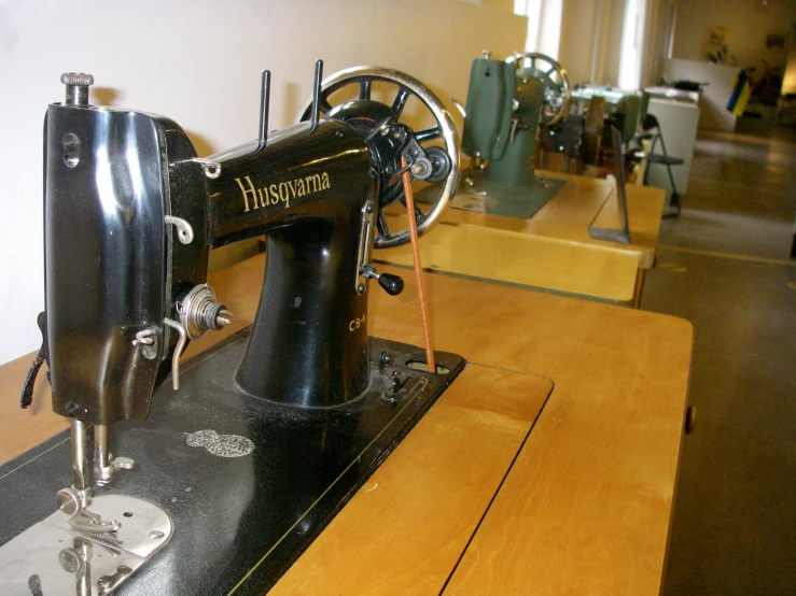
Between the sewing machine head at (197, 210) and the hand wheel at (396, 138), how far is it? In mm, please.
approx. 279 mm

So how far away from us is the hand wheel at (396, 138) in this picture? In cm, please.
approx. 108.2 cm

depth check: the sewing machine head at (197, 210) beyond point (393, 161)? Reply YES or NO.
NO

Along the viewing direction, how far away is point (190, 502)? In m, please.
approx. 0.905 m

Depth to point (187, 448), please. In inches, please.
approx. 38.1 in

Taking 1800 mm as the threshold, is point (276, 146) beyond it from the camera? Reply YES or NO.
NO

